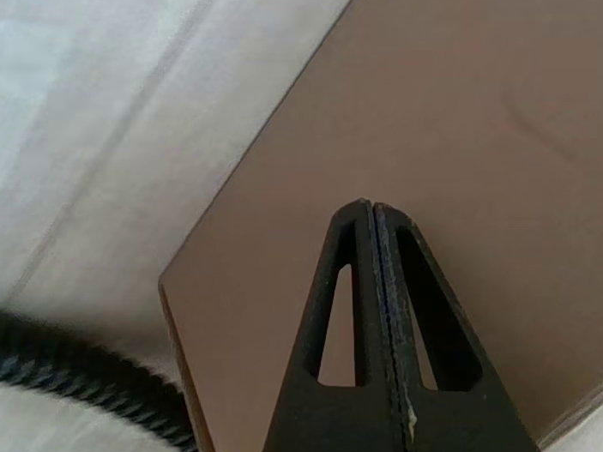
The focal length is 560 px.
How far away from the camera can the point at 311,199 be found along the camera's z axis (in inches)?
7.47

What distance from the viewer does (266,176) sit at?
0.691 ft

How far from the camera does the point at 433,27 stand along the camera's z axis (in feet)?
0.564

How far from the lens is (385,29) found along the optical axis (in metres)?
0.187

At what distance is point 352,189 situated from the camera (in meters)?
0.178

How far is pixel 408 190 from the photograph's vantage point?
0.161 meters

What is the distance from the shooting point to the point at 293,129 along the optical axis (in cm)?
20.7

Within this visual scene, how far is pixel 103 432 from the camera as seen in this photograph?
31.2 cm

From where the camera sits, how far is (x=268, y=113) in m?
0.216

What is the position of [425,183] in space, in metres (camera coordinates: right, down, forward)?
(0.035, -0.012, 0.158)
